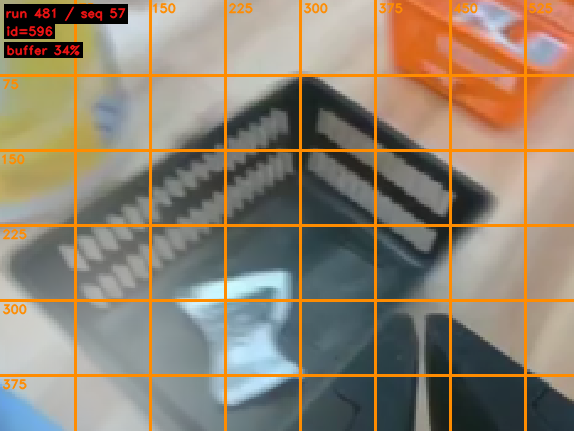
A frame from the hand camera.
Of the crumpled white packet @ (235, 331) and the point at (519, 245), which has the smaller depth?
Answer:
The crumpled white packet @ (235, 331).
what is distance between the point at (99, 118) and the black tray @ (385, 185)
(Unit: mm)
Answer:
~136 mm.
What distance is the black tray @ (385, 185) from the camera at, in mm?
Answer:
~277 mm.
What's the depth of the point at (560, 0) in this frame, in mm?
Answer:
~404 mm.
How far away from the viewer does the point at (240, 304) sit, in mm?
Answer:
~260 mm.
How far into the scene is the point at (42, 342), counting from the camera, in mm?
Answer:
~256 mm.
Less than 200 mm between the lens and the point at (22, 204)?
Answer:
No.
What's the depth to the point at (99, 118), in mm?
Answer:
~283 mm.
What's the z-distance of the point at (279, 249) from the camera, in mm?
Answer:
~286 mm.
